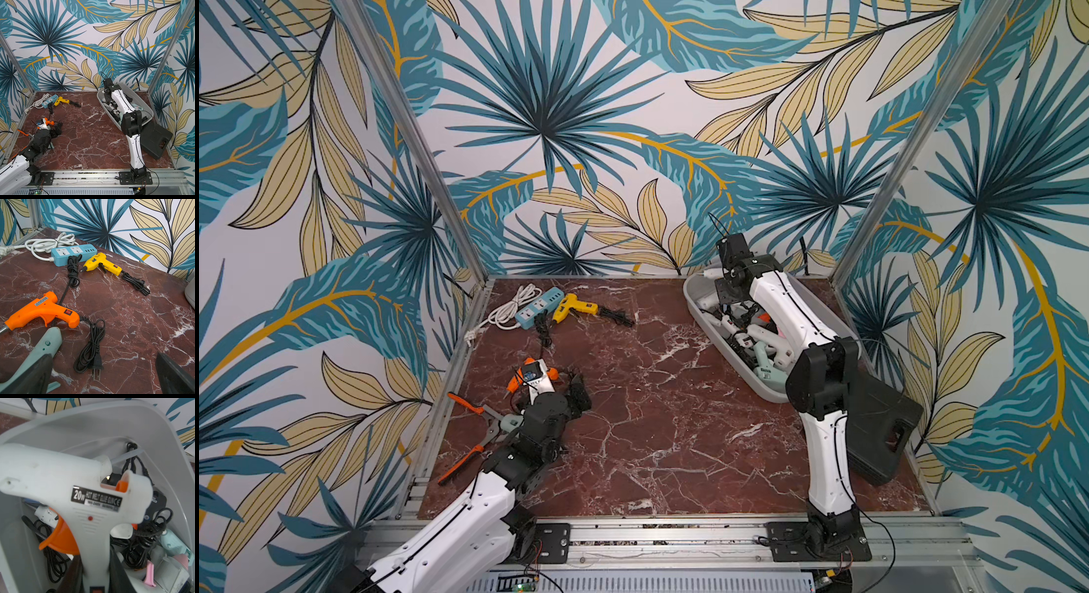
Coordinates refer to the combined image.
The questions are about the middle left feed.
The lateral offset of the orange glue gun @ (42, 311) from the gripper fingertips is 12.5 centimetres to the left.
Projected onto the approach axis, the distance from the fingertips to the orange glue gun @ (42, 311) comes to 12.4 centimetres.
